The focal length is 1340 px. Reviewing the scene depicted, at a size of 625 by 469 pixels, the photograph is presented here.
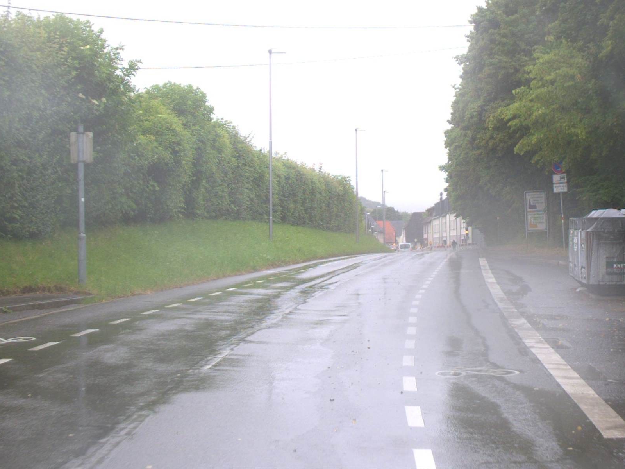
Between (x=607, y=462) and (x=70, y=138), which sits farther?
(x=70, y=138)

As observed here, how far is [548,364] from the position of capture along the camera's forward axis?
1388 centimetres

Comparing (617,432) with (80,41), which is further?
(80,41)

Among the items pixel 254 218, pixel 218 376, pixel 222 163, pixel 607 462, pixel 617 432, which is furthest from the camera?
pixel 254 218

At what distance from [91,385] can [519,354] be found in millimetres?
13290

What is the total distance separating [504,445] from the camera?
8880 mm

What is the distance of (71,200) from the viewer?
96.6ft

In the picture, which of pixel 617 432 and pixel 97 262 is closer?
pixel 617 432

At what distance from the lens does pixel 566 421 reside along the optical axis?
389 inches

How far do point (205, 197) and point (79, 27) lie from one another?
14.6 metres

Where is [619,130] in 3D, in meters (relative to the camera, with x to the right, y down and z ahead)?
(8.89, -2.99, 38.57)

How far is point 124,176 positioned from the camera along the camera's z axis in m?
32.2

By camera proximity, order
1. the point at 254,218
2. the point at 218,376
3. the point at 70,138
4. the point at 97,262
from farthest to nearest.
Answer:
the point at 254,218 → the point at 70,138 → the point at 97,262 → the point at 218,376

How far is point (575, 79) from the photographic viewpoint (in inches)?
1556

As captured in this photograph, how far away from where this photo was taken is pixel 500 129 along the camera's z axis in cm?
5306

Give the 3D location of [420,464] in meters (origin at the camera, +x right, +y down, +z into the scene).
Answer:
(0.66, 1.41, 8.24)

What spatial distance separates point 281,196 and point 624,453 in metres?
55.0

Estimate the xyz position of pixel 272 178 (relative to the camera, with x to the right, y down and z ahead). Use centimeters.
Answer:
(-181, -250, 6052)

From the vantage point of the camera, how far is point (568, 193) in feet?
164

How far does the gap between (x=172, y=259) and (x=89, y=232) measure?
2563 mm

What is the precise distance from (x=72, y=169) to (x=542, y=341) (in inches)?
603

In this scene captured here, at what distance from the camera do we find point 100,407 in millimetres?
26331

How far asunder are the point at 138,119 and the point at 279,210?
31936mm
